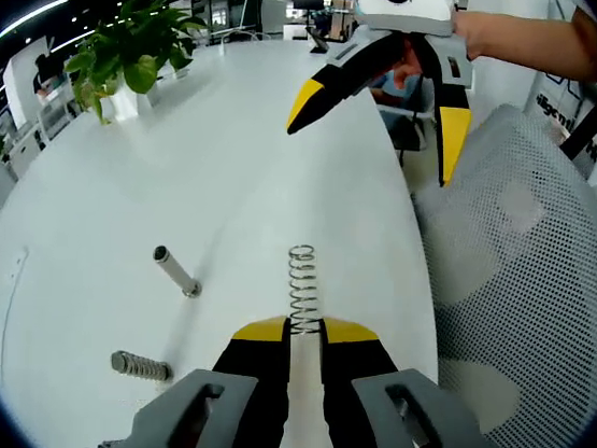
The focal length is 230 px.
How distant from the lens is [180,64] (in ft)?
1.306

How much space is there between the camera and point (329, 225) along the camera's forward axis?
216mm

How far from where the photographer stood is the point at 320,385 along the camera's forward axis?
0.424 feet

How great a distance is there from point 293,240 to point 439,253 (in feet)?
0.492

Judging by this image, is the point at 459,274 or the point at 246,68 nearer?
the point at 459,274

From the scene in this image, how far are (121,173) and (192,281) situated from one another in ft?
0.815

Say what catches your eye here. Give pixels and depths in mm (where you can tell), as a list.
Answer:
- spring [303,281]: 180 mm
- plant [123,55]

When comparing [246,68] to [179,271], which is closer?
[179,271]

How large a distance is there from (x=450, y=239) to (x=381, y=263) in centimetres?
8.0

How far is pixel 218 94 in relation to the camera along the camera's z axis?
0.442 meters

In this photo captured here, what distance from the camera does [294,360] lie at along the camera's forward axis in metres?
0.141

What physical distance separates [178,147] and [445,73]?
0.347 metres

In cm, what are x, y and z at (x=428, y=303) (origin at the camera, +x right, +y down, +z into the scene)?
(11.3, 6.9, 16.6)

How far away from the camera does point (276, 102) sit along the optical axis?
39.6 cm

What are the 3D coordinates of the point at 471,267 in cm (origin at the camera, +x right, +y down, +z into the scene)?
(15.9, 4.0, 16.1)

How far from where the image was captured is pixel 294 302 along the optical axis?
6.46 inches

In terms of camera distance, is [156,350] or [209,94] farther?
[209,94]

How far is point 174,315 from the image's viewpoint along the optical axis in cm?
15.5
